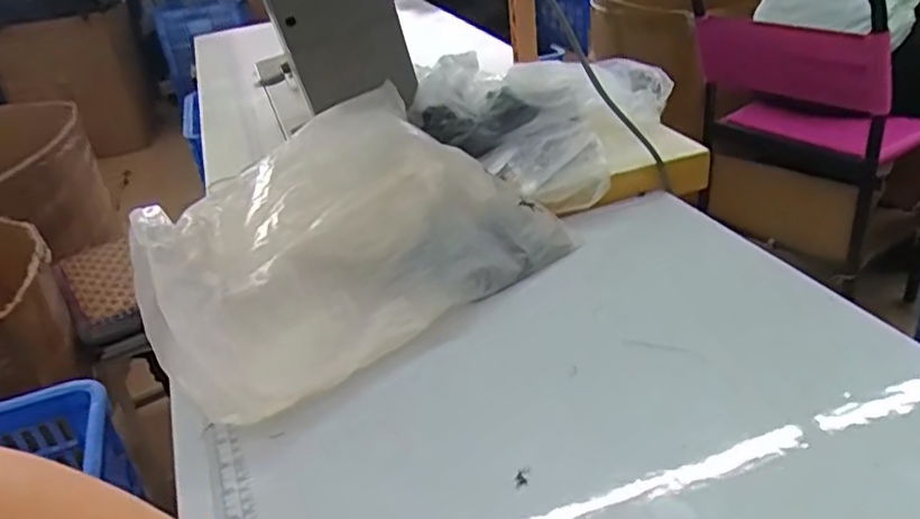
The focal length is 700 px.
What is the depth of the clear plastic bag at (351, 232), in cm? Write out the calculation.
Endpoints: (162, 369), (511, 186)
Physical size ≈ 37.4 cm
Apparent size = √((511 − 162)² + (369 − 186)²) = 394 px
Depth = focal length × physical size ÷ apparent size = 700 × 37.4 ÷ 394 = 66.4 cm
